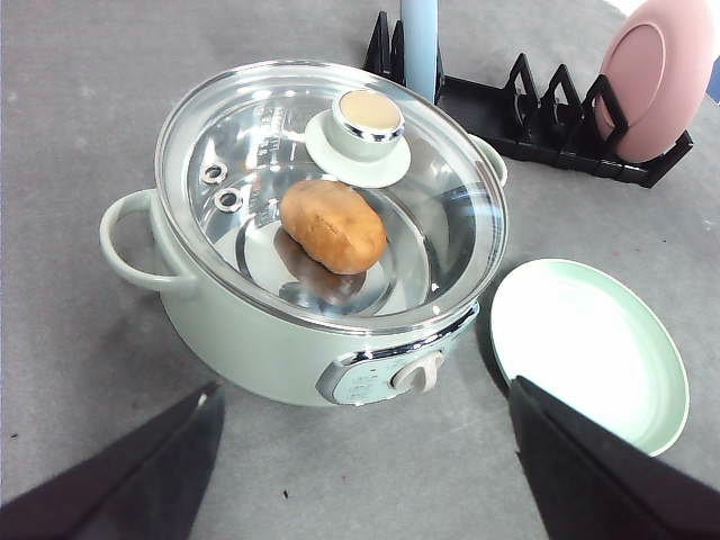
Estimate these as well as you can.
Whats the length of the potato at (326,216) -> Along its longest axis, the potato at (326,216) measures 0.09 m.
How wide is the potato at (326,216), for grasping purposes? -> For the potato at (326,216), the width is 0.06 m.
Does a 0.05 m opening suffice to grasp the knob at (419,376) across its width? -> Yes
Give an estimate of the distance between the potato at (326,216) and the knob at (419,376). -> The segment joining the potato at (326,216) and the knob at (419,376) has a length of 0.14 m.
